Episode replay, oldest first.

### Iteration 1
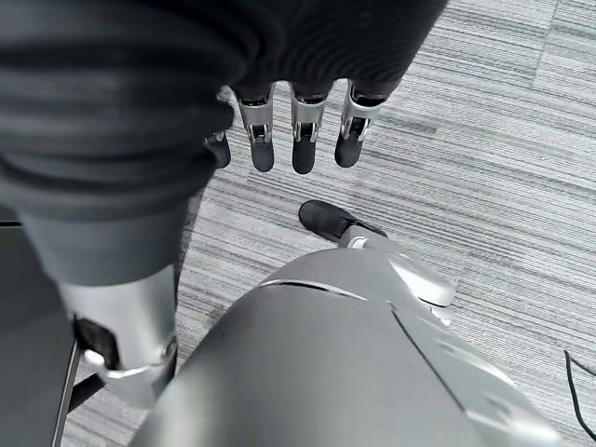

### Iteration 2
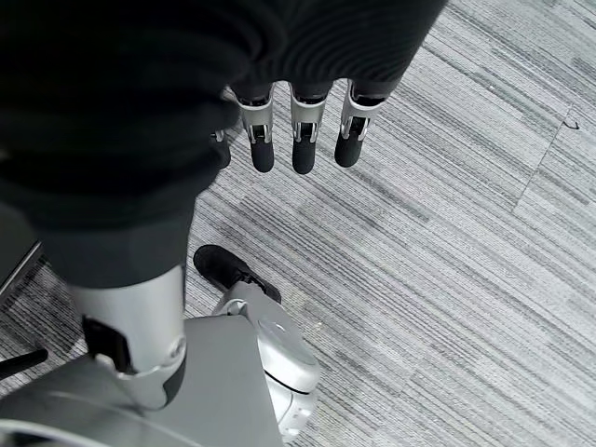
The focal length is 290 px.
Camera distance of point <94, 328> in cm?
7.4 centimeters
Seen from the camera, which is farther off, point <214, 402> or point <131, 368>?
point <214, 402>
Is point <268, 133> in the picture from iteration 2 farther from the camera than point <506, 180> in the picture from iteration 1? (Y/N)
N
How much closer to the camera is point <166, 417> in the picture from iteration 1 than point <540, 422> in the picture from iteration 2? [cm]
43.3 centimeters
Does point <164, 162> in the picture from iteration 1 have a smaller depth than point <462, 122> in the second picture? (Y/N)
Y
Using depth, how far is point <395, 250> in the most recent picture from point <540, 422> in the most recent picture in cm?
39.0 centimeters
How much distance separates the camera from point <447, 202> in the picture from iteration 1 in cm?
51.9 centimeters
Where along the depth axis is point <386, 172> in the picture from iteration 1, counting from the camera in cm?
53.7 centimeters
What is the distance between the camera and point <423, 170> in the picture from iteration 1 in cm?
52.5 centimeters
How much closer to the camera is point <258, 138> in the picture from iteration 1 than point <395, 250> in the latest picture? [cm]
38.3 centimeters
